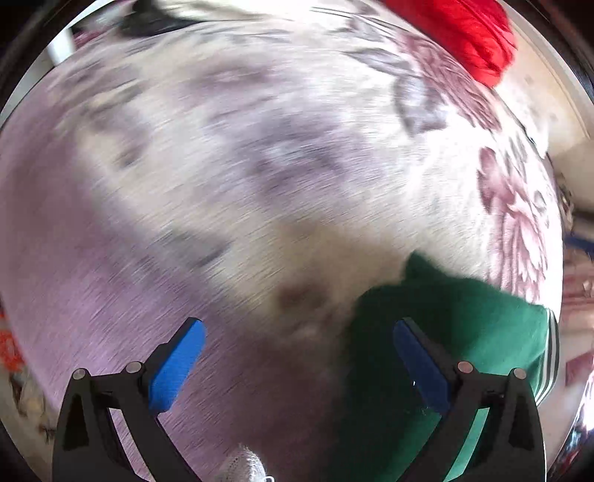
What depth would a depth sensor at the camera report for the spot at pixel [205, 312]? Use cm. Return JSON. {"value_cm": 18}
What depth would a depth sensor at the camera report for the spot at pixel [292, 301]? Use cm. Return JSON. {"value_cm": 20}
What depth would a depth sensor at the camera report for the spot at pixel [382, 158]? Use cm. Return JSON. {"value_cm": 25}
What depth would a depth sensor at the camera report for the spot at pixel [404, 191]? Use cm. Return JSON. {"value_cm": 25}
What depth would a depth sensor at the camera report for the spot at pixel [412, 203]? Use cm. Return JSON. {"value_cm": 25}
